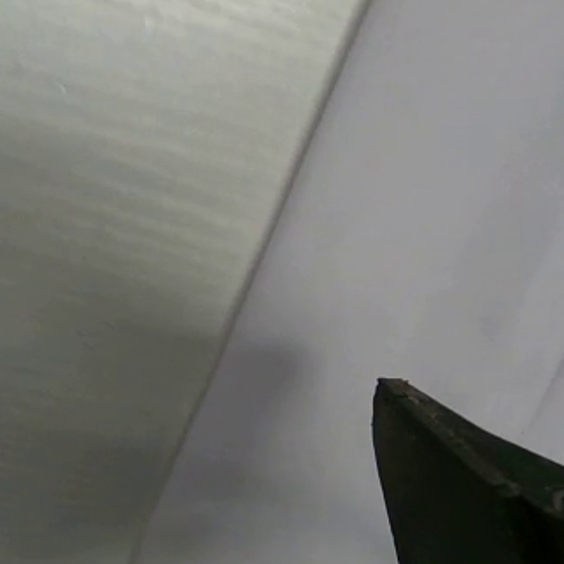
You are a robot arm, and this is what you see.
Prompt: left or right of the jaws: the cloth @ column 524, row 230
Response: right

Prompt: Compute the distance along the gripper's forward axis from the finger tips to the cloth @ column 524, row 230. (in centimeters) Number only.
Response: 5.9

